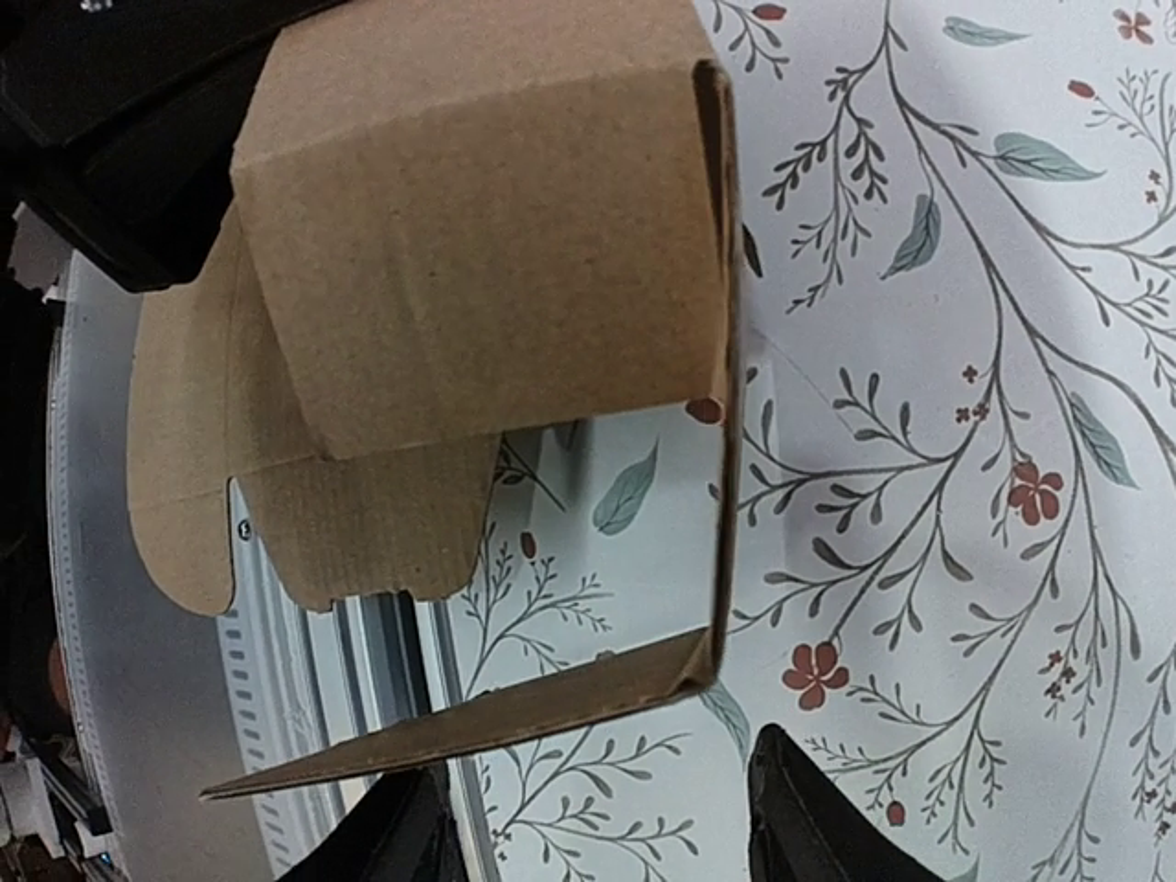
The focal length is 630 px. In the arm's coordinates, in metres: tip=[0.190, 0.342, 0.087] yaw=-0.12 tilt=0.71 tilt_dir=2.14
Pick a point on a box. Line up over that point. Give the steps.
Box: pixel (480, 243)
Going straight down, the gripper lands at: (733, 651)
Offset right in the image ~ 0.005 m, ignoring height (the point only appears left of the landing spot because of the viewpoint)
Offset up in the image ~ 0.072 m
Image right, in the arm's axes = (cos(yaw), sin(yaw)) = (cos(-0.12), sin(-0.12)) = (0.993, -0.120)
Image up, in the arm's axes = (-sin(yaw), cos(yaw)) = (0.120, 0.993)
Move = offset right * image right + offset up * image up = 0.005 * (0.993, -0.120) + 0.072 * (0.120, 0.993) = (0.014, 0.071) m
Target = tip + move = (0.190, 0.342) + (0.014, 0.071) = (0.204, 0.413) m
Length of the move = sqrt(0.014**2 + 0.071**2) = 0.072 m
Lined up to begin with (within 0.02 m)? 0.072 >= 0.02, so no
